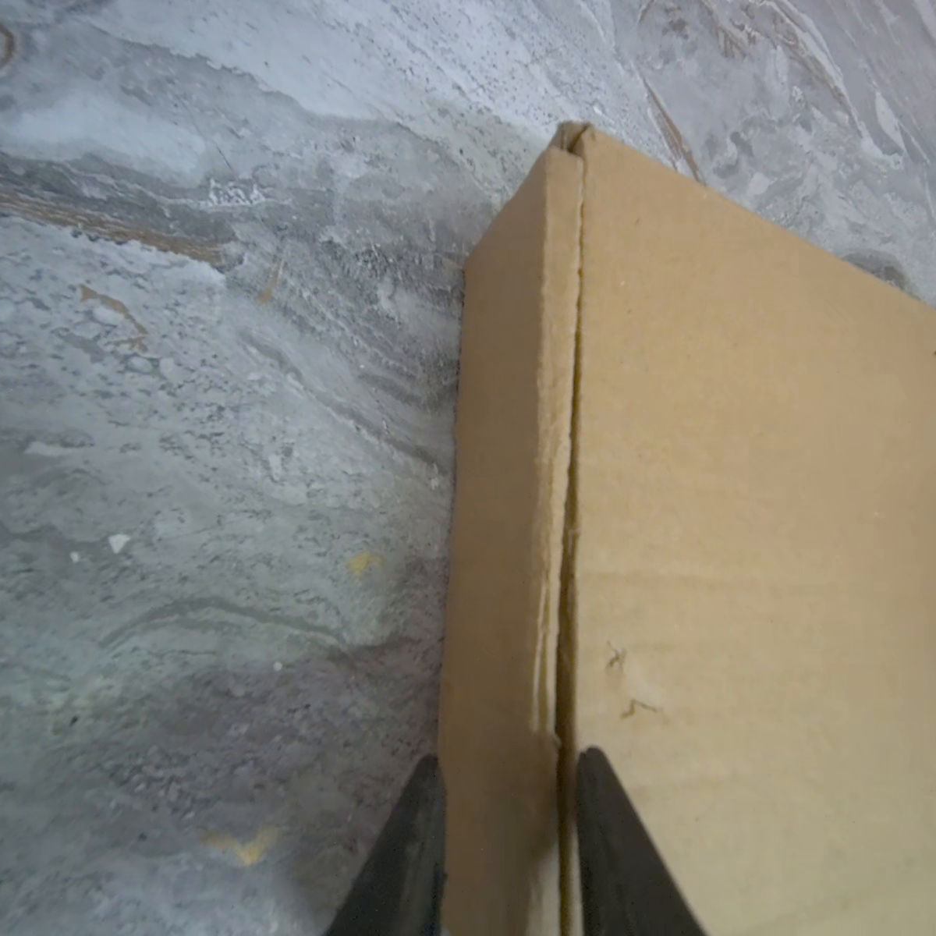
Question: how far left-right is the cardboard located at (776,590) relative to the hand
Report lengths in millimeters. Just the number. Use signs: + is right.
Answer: 67

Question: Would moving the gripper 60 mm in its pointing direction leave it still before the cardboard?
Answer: No.

